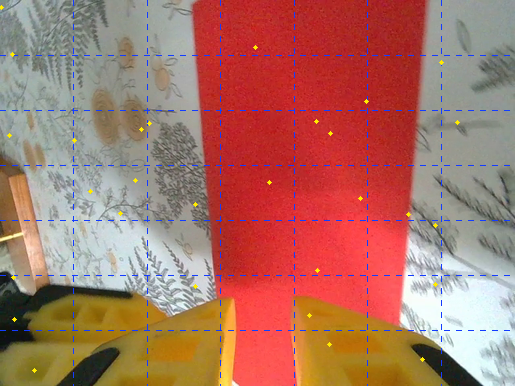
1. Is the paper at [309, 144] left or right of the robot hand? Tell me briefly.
Right.
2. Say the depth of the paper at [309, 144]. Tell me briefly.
125 millimetres, roughly.
